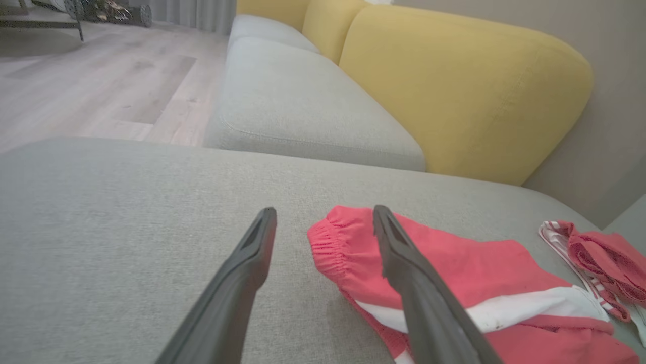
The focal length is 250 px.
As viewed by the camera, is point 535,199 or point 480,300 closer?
point 480,300

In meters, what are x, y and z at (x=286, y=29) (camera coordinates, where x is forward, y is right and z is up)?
(1.948, -0.293, 1.313)

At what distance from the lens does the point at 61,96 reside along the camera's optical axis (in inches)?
40.08

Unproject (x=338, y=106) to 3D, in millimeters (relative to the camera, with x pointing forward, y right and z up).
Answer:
(665, 42, 234)

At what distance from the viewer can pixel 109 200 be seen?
0.765 feet

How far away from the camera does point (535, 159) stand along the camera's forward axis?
66.5 cm

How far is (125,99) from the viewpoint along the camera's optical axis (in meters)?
1.133

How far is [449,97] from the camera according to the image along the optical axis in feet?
2.181

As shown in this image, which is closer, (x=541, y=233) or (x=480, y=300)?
(x=480, y=300)

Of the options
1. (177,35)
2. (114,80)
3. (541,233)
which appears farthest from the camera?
(177,35)

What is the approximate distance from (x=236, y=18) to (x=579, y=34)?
2268 millimetres

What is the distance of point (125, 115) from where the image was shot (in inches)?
40.39

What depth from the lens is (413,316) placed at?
0.225 feet

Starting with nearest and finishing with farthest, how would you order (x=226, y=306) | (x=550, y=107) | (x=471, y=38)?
(x=226, y=306) → (x=550, y=107) → (x=471, y=38)

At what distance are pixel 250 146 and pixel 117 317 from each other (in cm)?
38.8

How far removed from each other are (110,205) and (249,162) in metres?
0.169

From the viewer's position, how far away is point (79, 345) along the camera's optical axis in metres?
0.142

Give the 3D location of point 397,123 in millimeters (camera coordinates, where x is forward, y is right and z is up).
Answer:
(769, 232, 218)

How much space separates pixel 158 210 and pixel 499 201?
0.530 m

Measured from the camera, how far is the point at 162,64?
1.630m

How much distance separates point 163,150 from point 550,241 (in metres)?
0.577

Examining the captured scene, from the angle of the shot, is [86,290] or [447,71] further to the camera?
[447,71]

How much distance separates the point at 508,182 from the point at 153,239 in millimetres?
839
